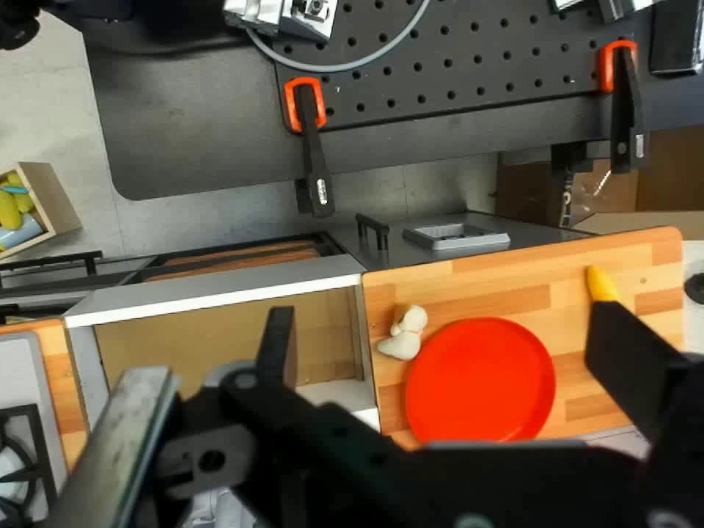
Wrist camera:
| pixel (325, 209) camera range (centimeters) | 42.3 |
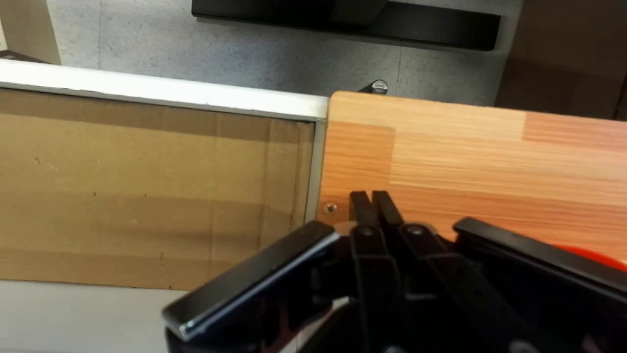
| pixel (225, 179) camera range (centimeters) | 28.4 |
